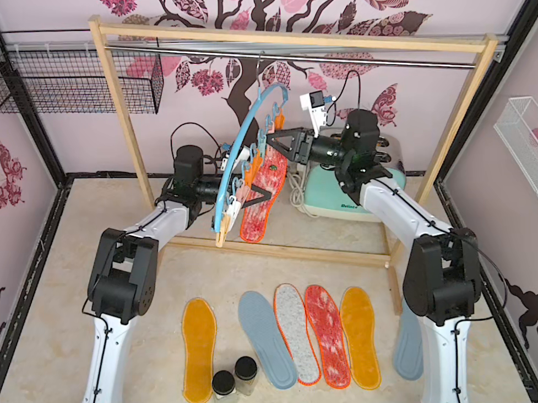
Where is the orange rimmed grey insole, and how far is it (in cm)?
(288, 303), 95.6 cm
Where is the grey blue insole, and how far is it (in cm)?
(255, 309), 95.4 cm
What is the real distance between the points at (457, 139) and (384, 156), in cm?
27.6
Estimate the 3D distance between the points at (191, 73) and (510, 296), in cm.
97.1
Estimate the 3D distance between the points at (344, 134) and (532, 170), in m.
0.445
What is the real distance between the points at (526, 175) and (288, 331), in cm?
61.7
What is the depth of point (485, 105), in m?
1.056
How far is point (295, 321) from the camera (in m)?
0.930
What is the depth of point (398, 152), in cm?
108.1
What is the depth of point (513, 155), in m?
0.894
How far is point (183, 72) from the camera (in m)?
1.028
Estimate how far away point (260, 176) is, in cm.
88.7
